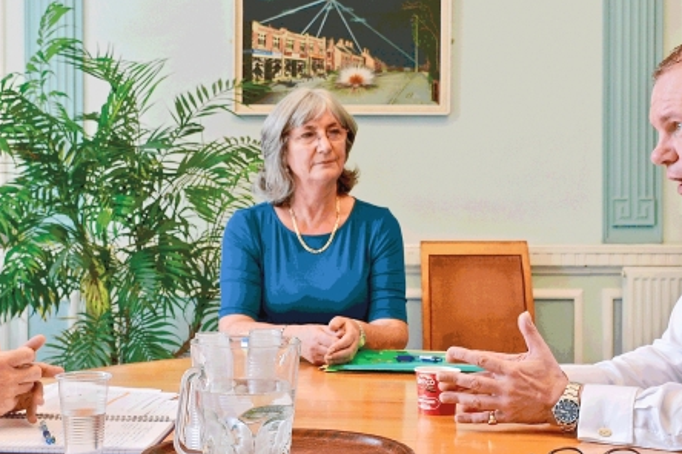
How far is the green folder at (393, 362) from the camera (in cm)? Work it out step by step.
Opposite edges: (324, 367), (478, 367)
Real span ≈ 35.0 cm
Span in pixels = 478 - 324 = 154 px
Focal length ≈ 1040 px
Distance from the camera = focal length × real span / span in pixels = 1040 × 35.0 / 154 = 236.4 cm
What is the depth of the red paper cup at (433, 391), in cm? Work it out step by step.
Opposite edges: (437, 367), (437, 415)
Real span ≈ 8.3 cm
Span in pixels = 415 - 367 = 48 px
Distance from the camera = focal length × real span / span in pixels = 1040 × 8.3 / 48 = 179.8 cm
